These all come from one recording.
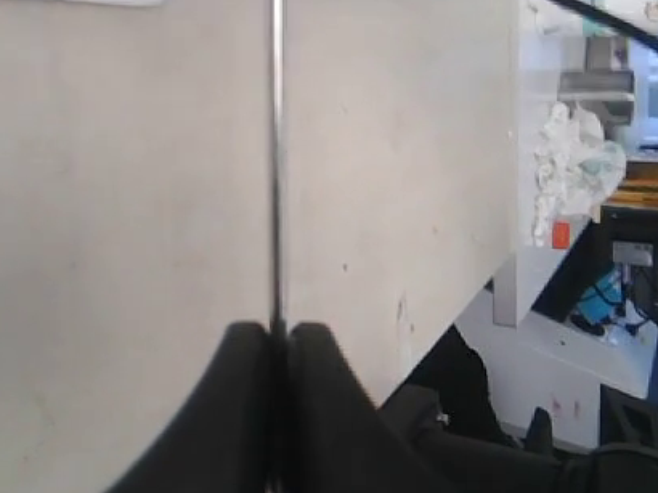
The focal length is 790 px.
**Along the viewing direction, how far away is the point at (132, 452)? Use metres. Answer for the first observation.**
0.294 meters

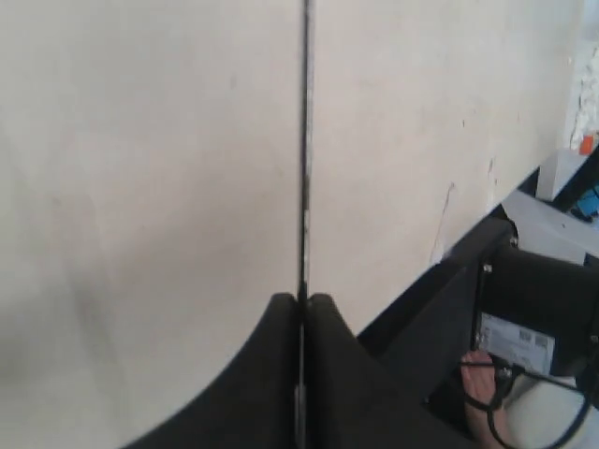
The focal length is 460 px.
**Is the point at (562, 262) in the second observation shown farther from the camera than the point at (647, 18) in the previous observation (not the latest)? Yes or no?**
no

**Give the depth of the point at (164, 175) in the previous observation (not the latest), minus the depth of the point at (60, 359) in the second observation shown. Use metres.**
0.155 meters

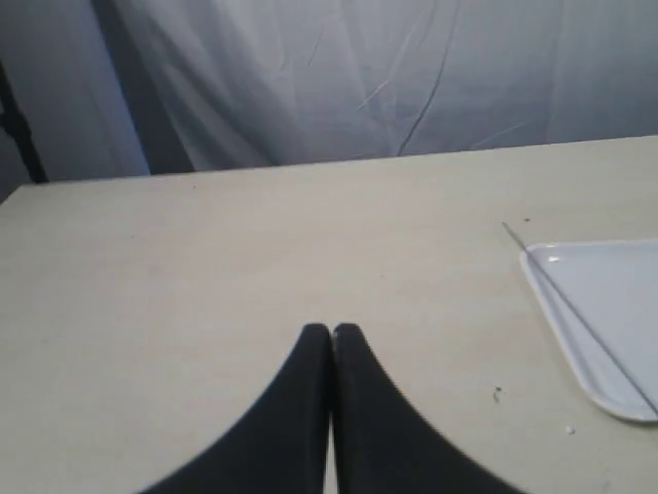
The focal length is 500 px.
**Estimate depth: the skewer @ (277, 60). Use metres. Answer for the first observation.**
0.353 meters

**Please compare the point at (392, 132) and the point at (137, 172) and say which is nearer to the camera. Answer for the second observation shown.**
the point at (137, 172)

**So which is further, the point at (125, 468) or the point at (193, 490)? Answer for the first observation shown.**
the point at (125, 468)

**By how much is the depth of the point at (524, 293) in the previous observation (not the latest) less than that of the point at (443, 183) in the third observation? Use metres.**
0.227 meters

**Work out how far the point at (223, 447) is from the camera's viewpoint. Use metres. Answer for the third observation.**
0.068 meters

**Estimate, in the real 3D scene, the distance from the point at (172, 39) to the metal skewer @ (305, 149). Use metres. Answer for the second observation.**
0.084 meters

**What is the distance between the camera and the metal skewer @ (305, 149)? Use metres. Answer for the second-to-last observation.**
0.218 meters

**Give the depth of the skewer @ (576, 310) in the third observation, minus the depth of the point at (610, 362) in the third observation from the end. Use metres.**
-1.224 meters

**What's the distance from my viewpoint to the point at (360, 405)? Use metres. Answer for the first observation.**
0.094 meters

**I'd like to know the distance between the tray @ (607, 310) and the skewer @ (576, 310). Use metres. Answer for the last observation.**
0.024 meters

